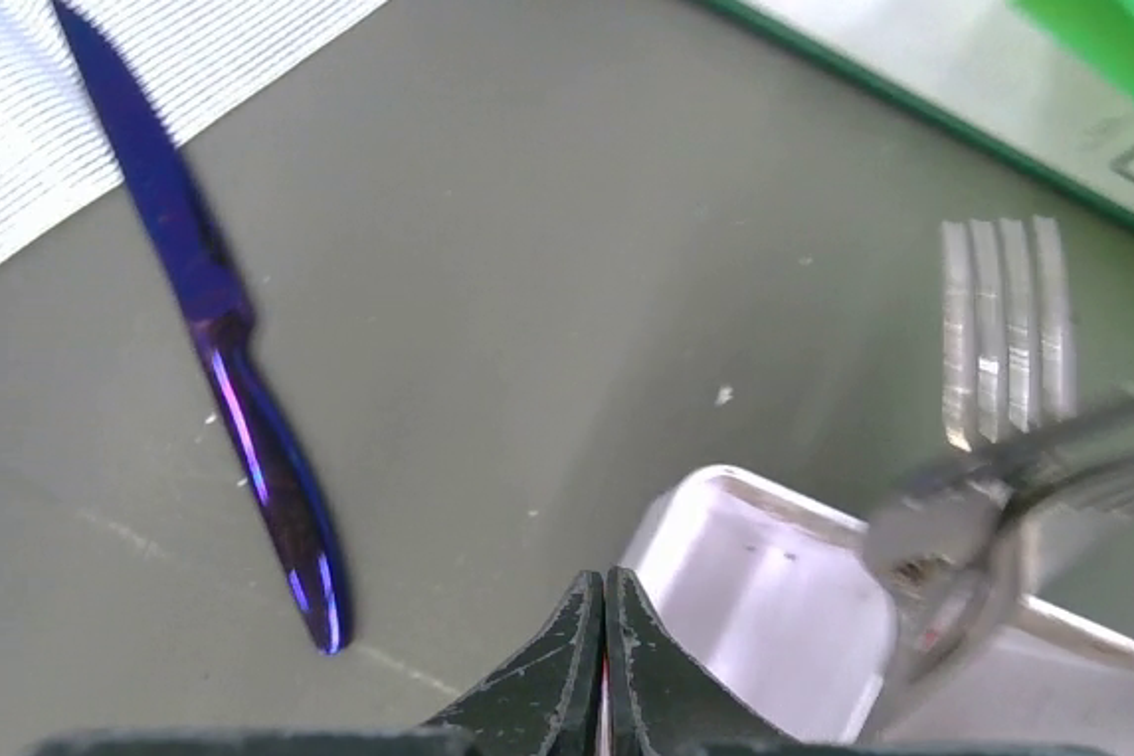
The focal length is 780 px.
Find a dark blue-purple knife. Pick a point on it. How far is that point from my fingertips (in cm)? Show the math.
Where the fingertips would meet: at (605, 587), depth ≈ 14.9 cm
Dark blue-purple knife: at (183, 232), depth ≈ 23.0 cm
Ahead = object depth − fingertip depth = 23.0 − 14.9 = 8.1 cm
Right of the fingertips ≈ -12.9 cm
Down from the fingertips ≈ -9.5 cm
Total distance = √(ahead² + right² + down²) = √(8.1² + (-12.9)² + (-9.5)²) = 18.0 cm
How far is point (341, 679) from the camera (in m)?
0.229
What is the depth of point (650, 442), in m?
0.241
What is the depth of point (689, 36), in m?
0.250
